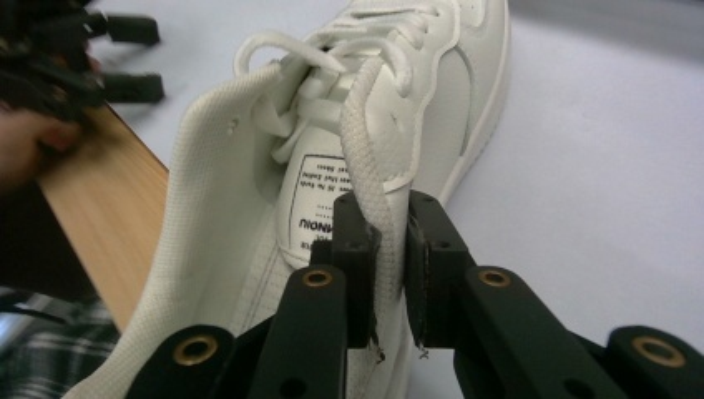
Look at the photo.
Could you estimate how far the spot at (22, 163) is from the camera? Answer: It's roughly 297 millimetres from the lens.
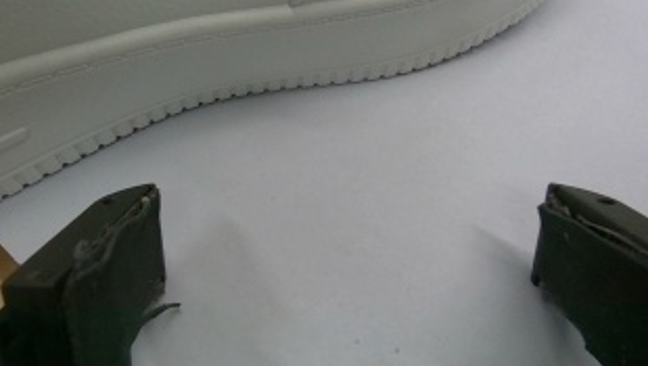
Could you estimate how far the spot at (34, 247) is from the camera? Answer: It's roughly 98 millimetres from the lens.
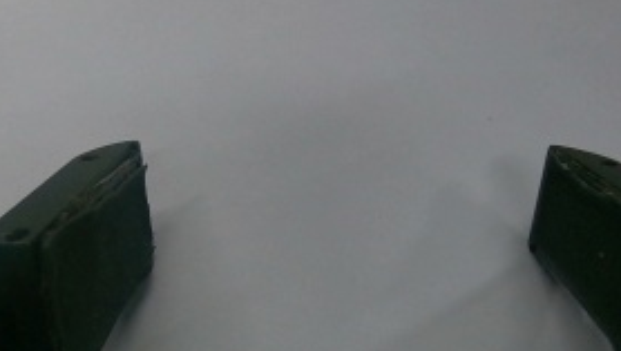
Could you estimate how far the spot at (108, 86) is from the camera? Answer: It's roughly 130 millimetres from the lens.
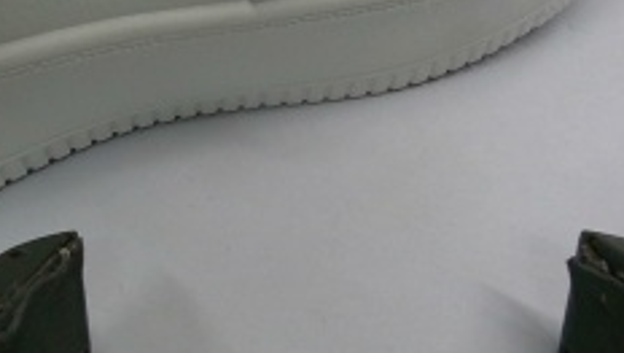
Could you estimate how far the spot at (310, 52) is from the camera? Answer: It's roughly 130 millimetres from the lens.
